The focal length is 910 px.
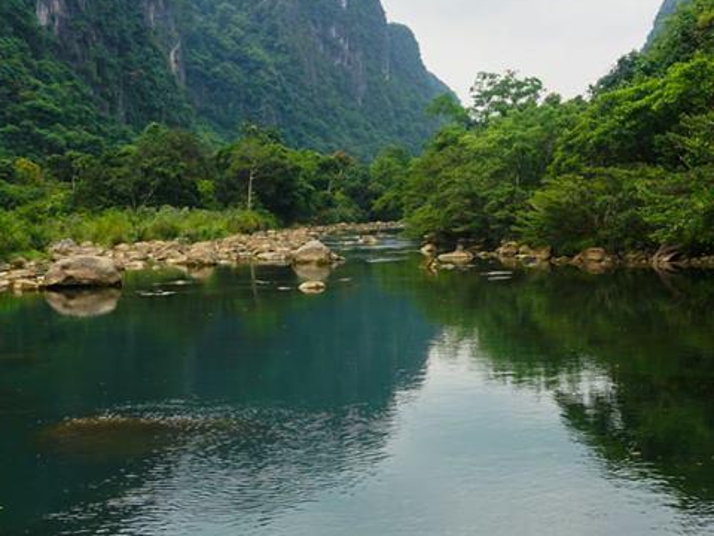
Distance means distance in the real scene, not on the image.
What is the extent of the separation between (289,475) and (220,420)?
8.40 feet

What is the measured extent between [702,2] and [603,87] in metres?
9.74

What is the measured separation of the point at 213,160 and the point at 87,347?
52.7 metres

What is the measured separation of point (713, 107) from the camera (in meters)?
29.2

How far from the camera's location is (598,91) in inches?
2173

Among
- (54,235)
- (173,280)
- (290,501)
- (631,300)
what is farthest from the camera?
(54,235)

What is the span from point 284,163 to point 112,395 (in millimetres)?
54429

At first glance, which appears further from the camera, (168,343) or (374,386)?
(168,343)

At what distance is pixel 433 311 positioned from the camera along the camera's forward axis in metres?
23.1

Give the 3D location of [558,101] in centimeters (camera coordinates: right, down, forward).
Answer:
(1291, -1060, 5900)

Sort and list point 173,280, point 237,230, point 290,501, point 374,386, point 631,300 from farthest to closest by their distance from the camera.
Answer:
point 237,230
point 173,280
point 631,300
point 374,386
point 290,501

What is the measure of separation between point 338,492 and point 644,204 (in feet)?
79.9

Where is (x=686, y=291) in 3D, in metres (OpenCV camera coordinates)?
(8.97, 0.64, 24.94)

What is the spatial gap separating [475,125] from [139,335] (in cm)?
4896

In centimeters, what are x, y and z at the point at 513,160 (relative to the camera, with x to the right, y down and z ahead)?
(725, -497, 4246)

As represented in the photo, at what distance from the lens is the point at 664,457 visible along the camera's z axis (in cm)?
1020

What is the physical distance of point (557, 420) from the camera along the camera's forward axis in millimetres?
12042

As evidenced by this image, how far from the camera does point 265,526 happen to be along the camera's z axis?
27.2ft

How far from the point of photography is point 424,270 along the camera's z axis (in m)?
35.5

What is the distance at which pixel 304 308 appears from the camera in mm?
23851

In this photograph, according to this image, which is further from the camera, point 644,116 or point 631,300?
point 644,116

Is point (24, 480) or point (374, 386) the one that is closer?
point (24, 480)

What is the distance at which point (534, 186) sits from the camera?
4152 cm
